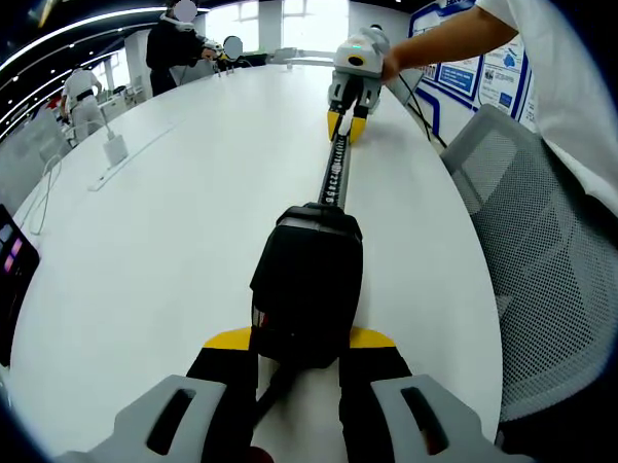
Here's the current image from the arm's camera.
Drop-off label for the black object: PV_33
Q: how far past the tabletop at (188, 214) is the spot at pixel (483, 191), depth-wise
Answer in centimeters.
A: 5.2 cm
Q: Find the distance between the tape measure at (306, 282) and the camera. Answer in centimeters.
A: 7.9 cm
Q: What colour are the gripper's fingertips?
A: Yellow
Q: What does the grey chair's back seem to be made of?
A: It seems to be made of mesh fabric.
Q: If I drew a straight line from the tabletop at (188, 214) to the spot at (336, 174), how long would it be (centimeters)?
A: 18.0 cm
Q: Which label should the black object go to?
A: PV_33
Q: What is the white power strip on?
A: The white power strip is on the white table.
